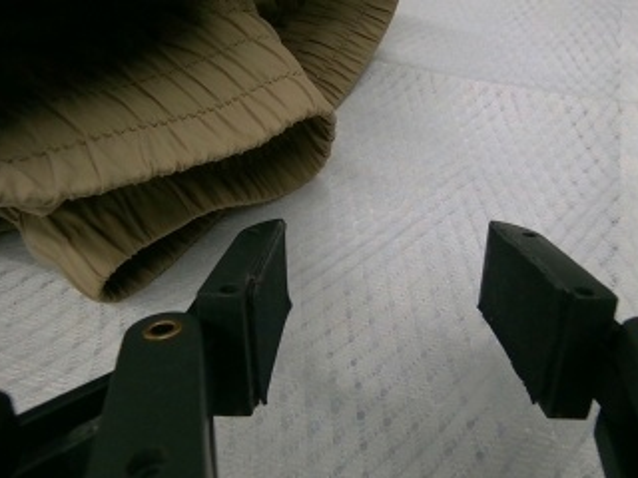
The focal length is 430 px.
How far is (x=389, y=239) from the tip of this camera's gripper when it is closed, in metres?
0.033

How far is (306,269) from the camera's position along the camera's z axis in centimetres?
13.8

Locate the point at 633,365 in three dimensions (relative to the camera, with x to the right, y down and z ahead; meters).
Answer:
(0.045, 0.018, 0.059)

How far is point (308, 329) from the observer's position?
0.125 metres

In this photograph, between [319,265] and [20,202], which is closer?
[20,202]

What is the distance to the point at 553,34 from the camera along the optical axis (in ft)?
0.698

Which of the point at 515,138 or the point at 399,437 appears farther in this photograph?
the point at 515,138

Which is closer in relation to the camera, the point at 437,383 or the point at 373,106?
the point at 437,383

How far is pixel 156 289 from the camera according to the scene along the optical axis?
5.05 inches

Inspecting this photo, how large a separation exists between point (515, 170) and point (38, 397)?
0.165m

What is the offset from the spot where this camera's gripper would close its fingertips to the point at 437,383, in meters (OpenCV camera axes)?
(0.015, 0.032, 0.003)

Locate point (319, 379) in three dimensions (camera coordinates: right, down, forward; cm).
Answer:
(0.0, 3.8, 11.7)

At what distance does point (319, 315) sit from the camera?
12.8 cm

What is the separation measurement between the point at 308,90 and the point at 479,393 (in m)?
0.095

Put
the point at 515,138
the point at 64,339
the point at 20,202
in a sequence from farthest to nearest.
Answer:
the point at 515,138 > the point at 64,339 > the point at 20,202

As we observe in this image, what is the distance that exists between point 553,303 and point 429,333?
0.056m

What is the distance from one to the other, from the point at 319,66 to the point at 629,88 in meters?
0.139

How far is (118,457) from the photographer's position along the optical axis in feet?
0.160

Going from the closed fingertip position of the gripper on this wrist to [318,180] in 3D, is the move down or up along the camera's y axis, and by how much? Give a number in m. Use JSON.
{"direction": "up", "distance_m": 0.028}

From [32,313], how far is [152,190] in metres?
0.057

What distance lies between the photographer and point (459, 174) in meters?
0.159

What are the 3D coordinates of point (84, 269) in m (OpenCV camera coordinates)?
(-0.054, 0.007, 0.105)

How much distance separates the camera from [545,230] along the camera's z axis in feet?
0.464

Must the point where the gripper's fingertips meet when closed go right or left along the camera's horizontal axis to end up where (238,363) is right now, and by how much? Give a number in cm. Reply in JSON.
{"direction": "left", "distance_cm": 3.0}

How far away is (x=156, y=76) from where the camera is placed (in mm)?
128

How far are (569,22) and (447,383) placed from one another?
0.210 meters

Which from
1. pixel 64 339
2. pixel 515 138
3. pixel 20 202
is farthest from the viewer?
pixel 515 138
